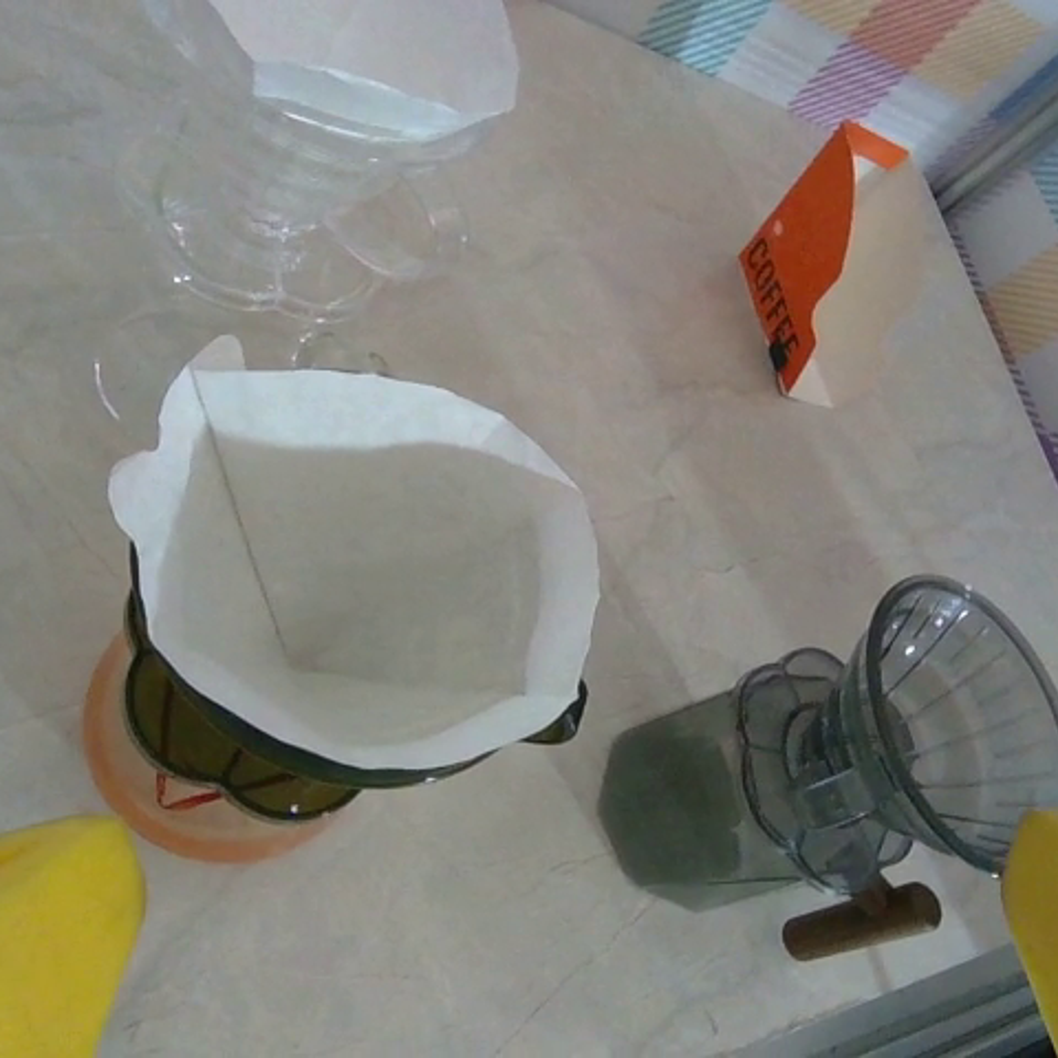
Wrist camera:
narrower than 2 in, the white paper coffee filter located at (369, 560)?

No

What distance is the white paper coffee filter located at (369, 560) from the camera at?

Approx. 23.7 cm

